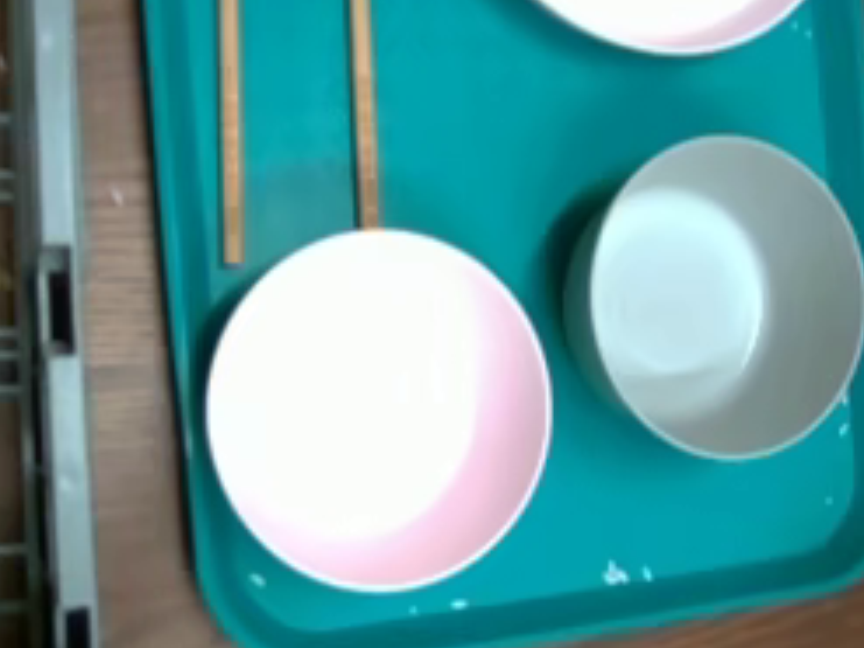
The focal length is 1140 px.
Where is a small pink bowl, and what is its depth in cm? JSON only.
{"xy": [383, 373], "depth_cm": 41.0}
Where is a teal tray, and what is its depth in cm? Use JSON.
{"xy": [662, 537], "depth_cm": 46.3}
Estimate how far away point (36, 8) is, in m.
0.30
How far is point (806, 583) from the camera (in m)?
0.47
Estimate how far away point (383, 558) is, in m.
0.39
